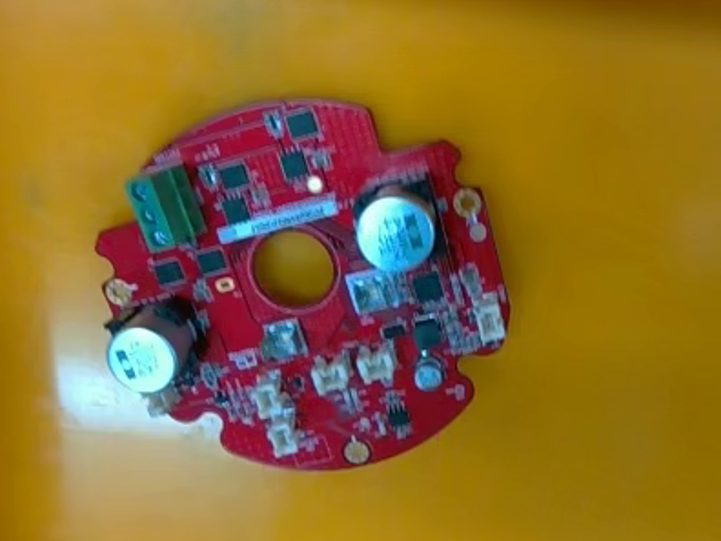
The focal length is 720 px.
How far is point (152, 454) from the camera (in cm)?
20.2
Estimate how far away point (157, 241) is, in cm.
15.0
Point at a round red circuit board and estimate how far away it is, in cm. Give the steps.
Position in the image: (301, 283)
Edge pixels: (111, 305), (498, 263)
Apparent size = √((498 − 111)² + (305 − 263)²) = 389 px
Actual size ≈ 9.1 cm
Depth = focal length × actual size / apparent size = 720 × 9.1 / 389 = 16.8 cm
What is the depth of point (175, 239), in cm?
14.9
